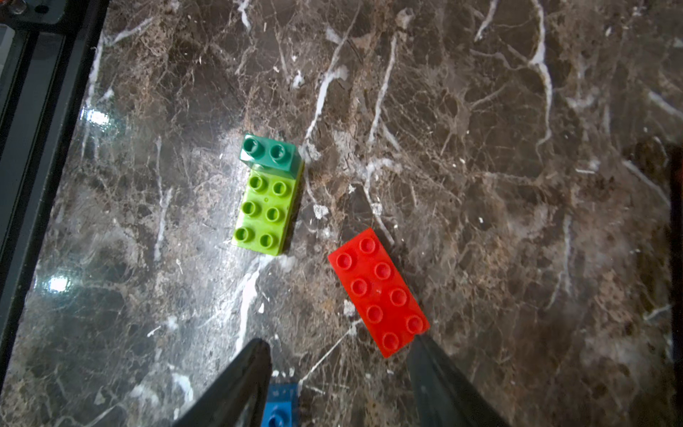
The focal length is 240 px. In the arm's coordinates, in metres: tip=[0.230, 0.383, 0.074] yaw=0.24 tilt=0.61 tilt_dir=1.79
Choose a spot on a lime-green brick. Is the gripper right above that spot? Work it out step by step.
Lime-green brick: pixel (266, 206)
Going straight down, the gripper lands at: (340, 309)
Error right in the picture: about -0.050 m
Error up in the picture: about 0.062 m
Picture right, in the arm's axes = (cos(yaw), sin(yaw)) = (cos(0.24), sin(0.24)) = (0.971, 0.238)
Picture up, in the arm's axes = (-sin(yaw), cos(yaw)) = (-0.238, 0.971)
Move = error right * picture right + error up * picture up = -0.050 * (0.971, 0.238) + 0.062 * (-0.238, 0.971) = (-0.063, 0.048) m
New position = tip + move = (0.230, 0.383) + (-0.063, 0.048) = (0.167, 0.431) m
Length of the move = sqrt((-0.063)^2 + 0.048^2) = 0.079 m
Lined up (within 0.02 m)? 0.079 >= 0.02, so no
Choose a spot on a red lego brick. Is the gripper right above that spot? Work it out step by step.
Red lego brick: pixel (380, 295)
Going straight down, the gripper lands at: (340, 309)
Error right in the picture: about 0.022 m
Error up in the picture: about 0.012 m
Picture right, in the arm's axes = (cos(yaw), sin(yaw)) = (cos(0.24), sin(0.24)) = (0.971, 0.238)
Picture up, in the arm's axes = (-sin(yaw), cos(yaw)) = (-0.238, 0.971)
Move = error right * picture right + error up * picture up = 0.022 * (0.971, 0.238) + 0.012 * (-0.238, 0.971) = (0.019, 0.017) m
New position = tip + move = (0.230, 0.383) + (0.019, 0.017) = (0.249, 0.400) m
Length of the move = sqrt(0.019^2 + 0.017^2) = 0.025 m
Lined up (within 0.02 m)? 0.025 >= 0.02, so no
